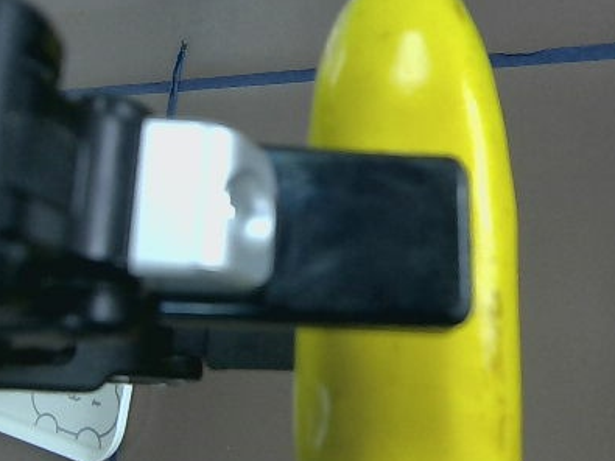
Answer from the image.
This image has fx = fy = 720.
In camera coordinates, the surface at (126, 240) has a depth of 7.7 cm.
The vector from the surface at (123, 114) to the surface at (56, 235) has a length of 1.7 cm.
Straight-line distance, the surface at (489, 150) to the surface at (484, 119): 0.6 cm.
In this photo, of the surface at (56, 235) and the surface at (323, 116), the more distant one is the surface at (323, 116).
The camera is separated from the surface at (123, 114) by 8.0 cm.
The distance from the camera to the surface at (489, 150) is 11.7 cm.
